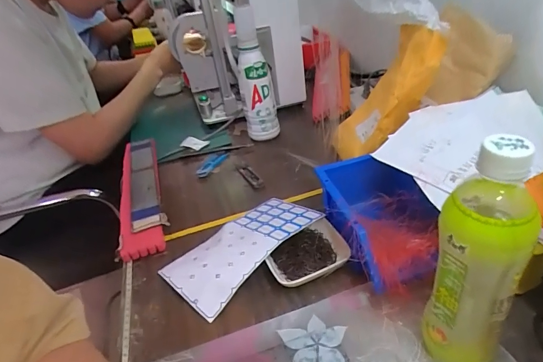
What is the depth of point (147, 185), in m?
0.604
